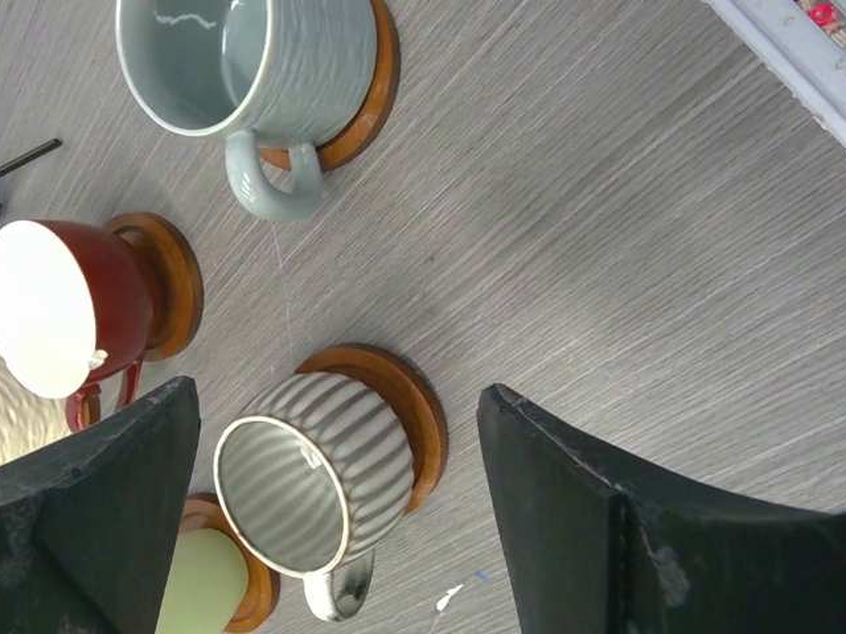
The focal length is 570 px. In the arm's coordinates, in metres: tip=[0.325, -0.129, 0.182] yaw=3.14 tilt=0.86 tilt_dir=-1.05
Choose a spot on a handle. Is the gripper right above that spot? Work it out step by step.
Handle: at (333, 606)
Going straight down, the gripper lands at: (506, 313)
Gap right in the picture ≈ -0.066 m
Gap up in the picture ≈ -0.149 m
Picture right, in the arm's axes = (cos(yaw), sin(yaw)) = (cos(3.14), sin(3.14)) = (-1.000, 0.002)
Picture up, in the arm's axes = (-sin(yaw), cos(yaw)) = (-0.002, -1.000)
Move = gap right * picture right + gap up * picture up = -0.066 * (-1.000, 0.002) + (-0.149) * (-0.002, -1.000) = (0.066, 0.149) m
New position = tip + move = (0.325, -0.129) + (0.066, 0.149) = (0.391, 0.020) m
Distance to move = sqrt(0.066^2 + 0.149^2) = 0.163 m
Lined up (within 0.02 m)? 0.163 >= 0.02, so no
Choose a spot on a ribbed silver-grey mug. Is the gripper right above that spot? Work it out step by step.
Ribbed silver-grey mug: at (291, 428)
Going straight down, the gripper lands at: (506, 313)
Gap right in the picture ≈ -0.077 m
Gap up in the picture ≈ -0.049 m
Picture right, in the arm's axes = (cos(yaw), sin(yaw)) = (cos(3.14), sin(3.14)) = (-1.000, 0.002)
Picture up, in the arm's axes = (-sin(yaw), cos(yaw)) = (-0.002, -1.000)
Move = gap right * picture right + gap up * picture up = -0.077 * (-1.000, 0.002) + (-0.049) * (-0.002, -1.000) = (0.077, 0.049) m
New position = tip + move = (0.325, -0.129) + (0.077, 0.049) = (0.402, -0.080) m
Distance to move = sqrt(0.077^2 + 0.049^2) = 0.091 m
Lined up (within 0.02 m)? 0.091 >= 0.02, so no
